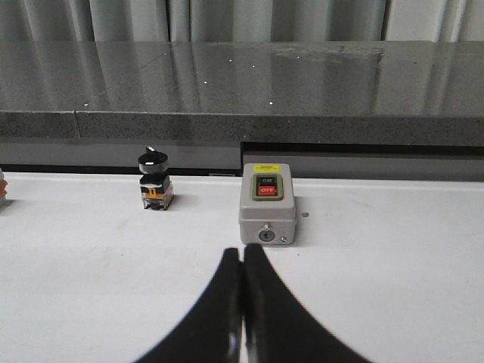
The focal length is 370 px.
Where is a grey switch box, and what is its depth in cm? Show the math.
Location: (268, 206)
Opposite edges: (240, 204), (294, 204)
Apparent span = 294 − 240 = 54 px
Actual span ≈ 5.6 cm
Distance from the camera = focal length × actual span ÷ apparent span = 370 × 5.6 ÷ 54 = 38.4 cm
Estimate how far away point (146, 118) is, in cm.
50.0
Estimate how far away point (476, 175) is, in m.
0.51
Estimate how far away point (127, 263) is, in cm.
38.1
